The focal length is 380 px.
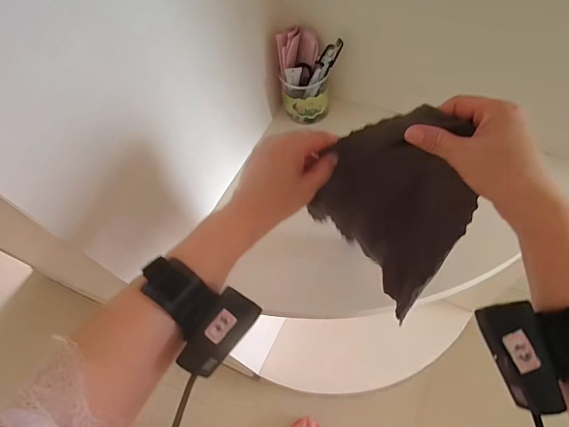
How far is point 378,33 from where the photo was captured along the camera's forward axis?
2.210 ft

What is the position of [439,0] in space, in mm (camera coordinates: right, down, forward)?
(266, -364, 627)

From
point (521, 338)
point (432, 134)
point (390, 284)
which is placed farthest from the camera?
point (390, 284)

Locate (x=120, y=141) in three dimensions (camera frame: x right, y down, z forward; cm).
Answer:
(-20.1, -8.9, 47.5)

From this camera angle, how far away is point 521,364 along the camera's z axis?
0.758 feet

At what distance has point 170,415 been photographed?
1.254 m

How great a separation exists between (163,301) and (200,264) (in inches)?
1.56

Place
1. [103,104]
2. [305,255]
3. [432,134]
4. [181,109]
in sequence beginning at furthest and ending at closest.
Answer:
[305,255], [181,109], [103,104], [432,134]

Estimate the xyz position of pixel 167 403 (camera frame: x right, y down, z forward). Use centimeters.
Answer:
(-38.2, 62.2, 126.0)

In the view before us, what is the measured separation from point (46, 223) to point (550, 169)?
2.307ft

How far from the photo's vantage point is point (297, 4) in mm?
610

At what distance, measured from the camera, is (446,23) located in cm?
63.9

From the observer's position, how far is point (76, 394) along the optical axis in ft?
0.866

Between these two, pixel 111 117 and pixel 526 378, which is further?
pixel 111 117

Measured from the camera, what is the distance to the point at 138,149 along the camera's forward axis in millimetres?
499

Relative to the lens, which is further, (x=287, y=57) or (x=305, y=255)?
(x=305, y=255)

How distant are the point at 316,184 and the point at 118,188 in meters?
0.268

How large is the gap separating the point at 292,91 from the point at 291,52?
61 mm

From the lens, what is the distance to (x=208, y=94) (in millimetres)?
587

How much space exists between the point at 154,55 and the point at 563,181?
24.92 inches

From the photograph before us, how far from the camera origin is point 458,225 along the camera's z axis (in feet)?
1.072

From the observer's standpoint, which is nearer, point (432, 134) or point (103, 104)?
point (432, 134)

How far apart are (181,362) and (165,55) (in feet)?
1.323
